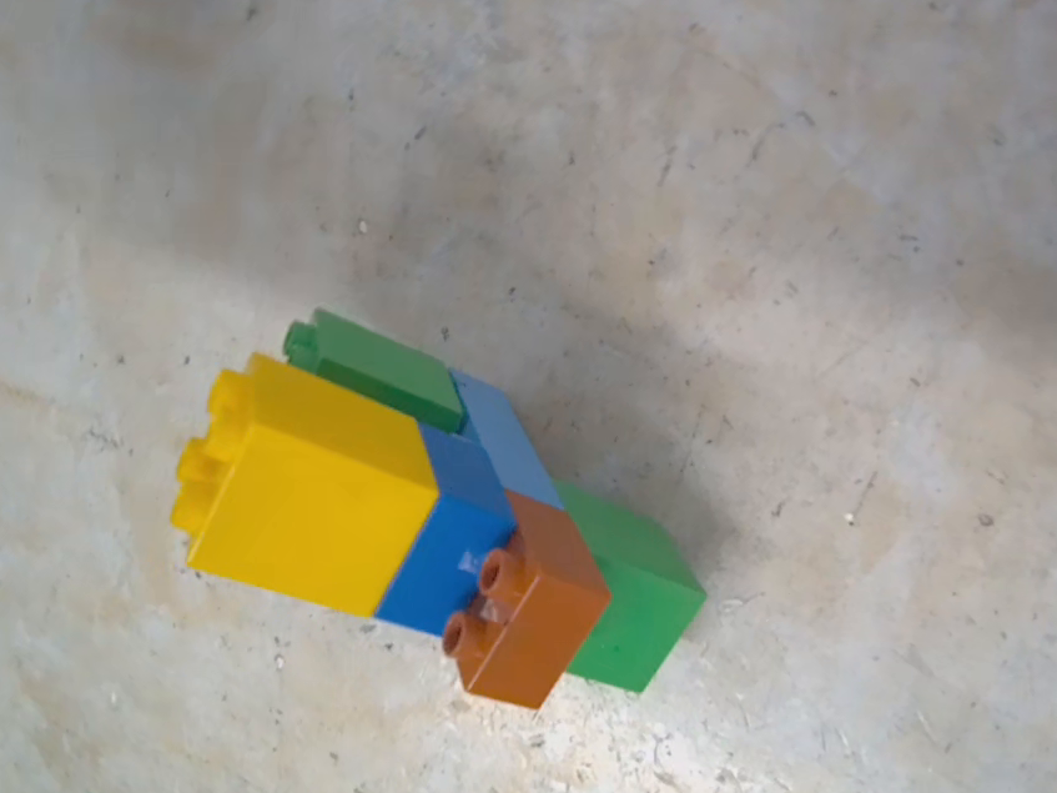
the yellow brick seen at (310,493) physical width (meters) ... 0.046
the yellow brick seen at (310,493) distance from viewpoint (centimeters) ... 15.8
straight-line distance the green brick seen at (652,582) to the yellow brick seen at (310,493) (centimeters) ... 8.3
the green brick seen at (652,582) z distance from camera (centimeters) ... 20.2
